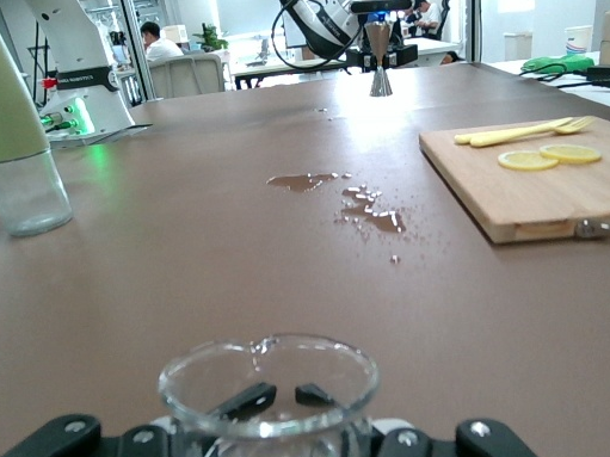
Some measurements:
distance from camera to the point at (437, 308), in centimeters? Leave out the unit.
28.5
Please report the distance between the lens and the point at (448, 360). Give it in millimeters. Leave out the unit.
240
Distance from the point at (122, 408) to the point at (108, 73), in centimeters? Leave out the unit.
96.1
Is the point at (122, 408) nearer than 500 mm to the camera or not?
yes
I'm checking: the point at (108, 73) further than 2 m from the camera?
no
